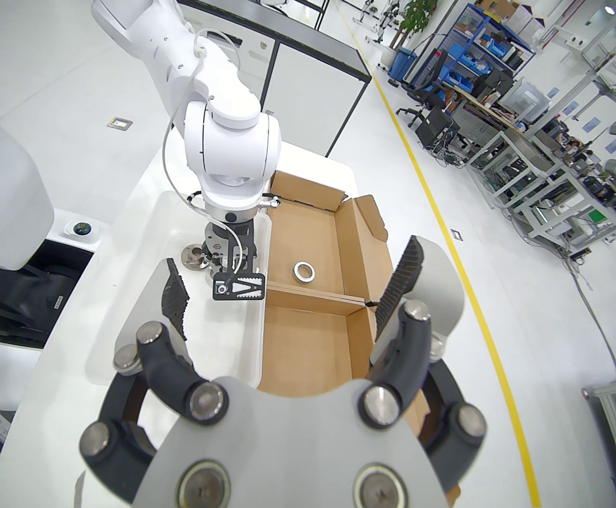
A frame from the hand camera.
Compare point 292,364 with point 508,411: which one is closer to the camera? point 292,364
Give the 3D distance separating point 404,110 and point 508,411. roughly 410.4 cm
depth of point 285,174 roughly 59.1 cm
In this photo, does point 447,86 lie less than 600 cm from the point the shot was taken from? yep
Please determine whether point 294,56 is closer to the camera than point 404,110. yep
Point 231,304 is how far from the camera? roughly 42.9 cm
